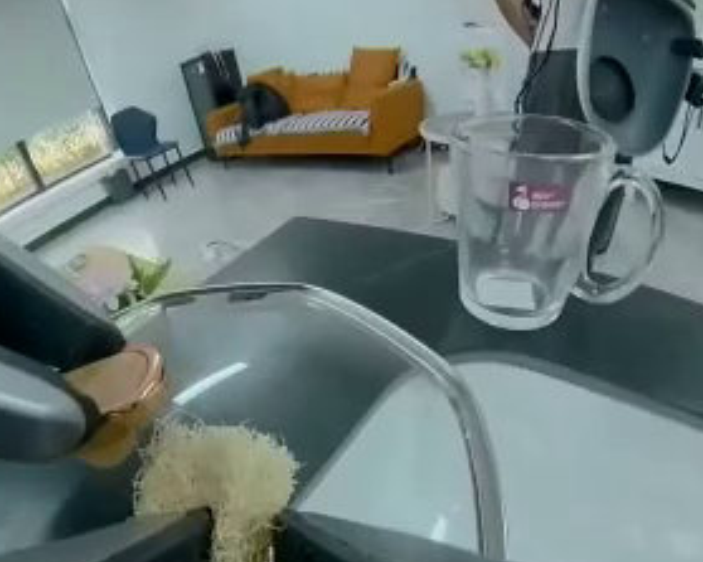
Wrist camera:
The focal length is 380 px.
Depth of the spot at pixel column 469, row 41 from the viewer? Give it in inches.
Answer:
approx. 86.2 in
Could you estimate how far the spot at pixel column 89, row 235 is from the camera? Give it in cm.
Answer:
approx. 263.0 cm
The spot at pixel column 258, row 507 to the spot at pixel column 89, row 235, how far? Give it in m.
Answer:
approx. 3.320 m
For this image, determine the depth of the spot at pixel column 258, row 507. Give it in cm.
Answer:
approx. 8.6 cm
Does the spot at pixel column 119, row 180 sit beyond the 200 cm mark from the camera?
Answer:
yes
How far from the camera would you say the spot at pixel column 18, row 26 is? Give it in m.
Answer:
approx. 2.258 m
